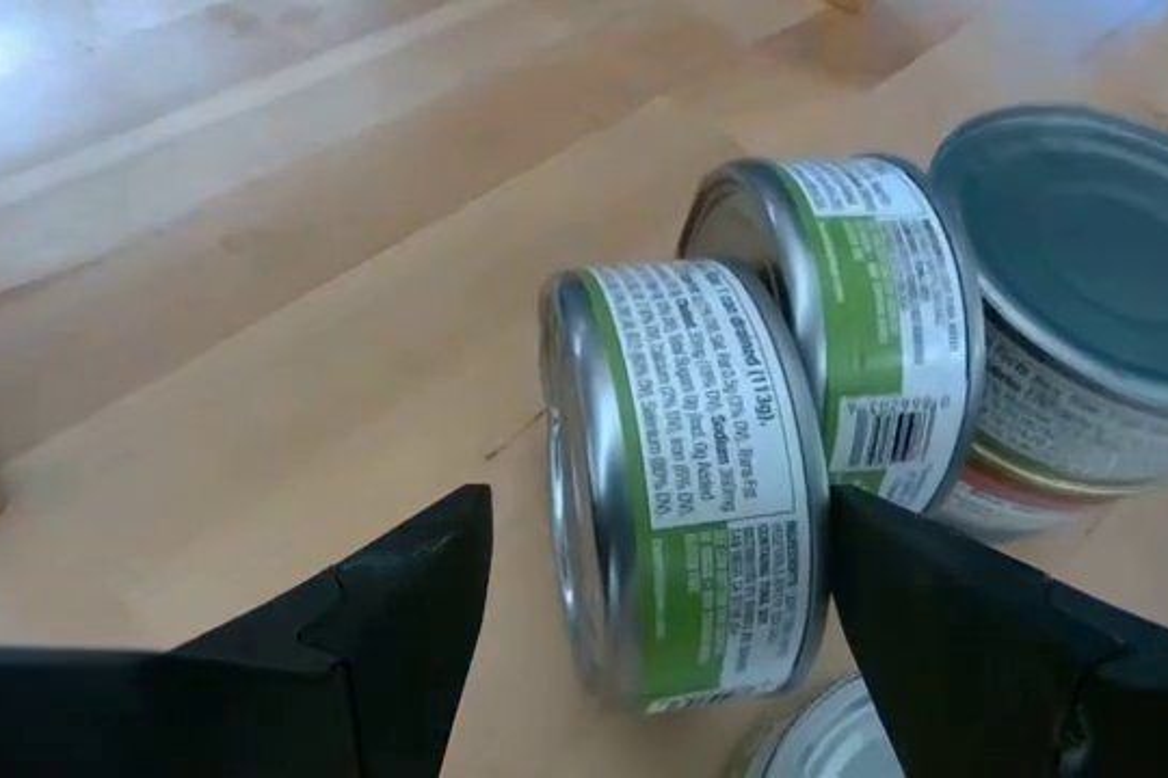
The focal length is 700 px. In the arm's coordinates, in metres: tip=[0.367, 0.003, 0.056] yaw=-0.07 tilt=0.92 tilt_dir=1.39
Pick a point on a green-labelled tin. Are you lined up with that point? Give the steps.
Green-labelled tin: pixel (686, 450)
Spot straight below the gripper: (639, 517)
Error right in the picture ≈ 0.004 m
Error up in the picture ≈ 0.005 m
Picture right, in the arm's axes = (cos(yaw), sin(yaw)) = (cos(-0.07), sin(-0.07)) = (0.998, -0.070)
Picture up, in the arm's axes = (-sin(yaw), cos(yaw)) = (0.070, 0.998)
Move = error right × picture right + error up × picture up = 0.004 × (0.998, -0.070) + 0.005 × (0.070, 0.998) = (0.004, 0.005) m
Target = tip + move = (0.367, 0.003) + (0.004, 0.005) = (0.371, 0.008) m
Distance to move = √(0.004² + 0.005²) = 0.006 m
Lined up (within 0.02 m)? 0.006 < 0.02, so yes
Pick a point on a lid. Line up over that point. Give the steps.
Lid: pixel (1110, 217)
Spot straight below the gripper: (639, 517)
Error right in the picture ≈ 0.104 m
Error up in the picture ≈ 0.070 m
Picture right, in the arm's axes = (cos(yaw), sin(yaw)) = (cos(-0.07), sin(-0.07)) = (0.998, -0.070)
Picture up, in the arm's axes = (-sin(yaw), cos(yaw)) = (0.070, 0.998)
Move = error right × picture right + error up × picture up = 0.104 × (0.998, -0.070) + 0.070 × (0.070, 0.998) = (0.109, 0.063) m
Target = tip + move = (0.367, 0.003) + (0.109, 0.063) = (0.476, 0.066) m
Distance to move = √(0.109² + 0.063²) = 0.126 m
Lined up already (within 0.02 m)? 0.126 ≥ 0.02, so no
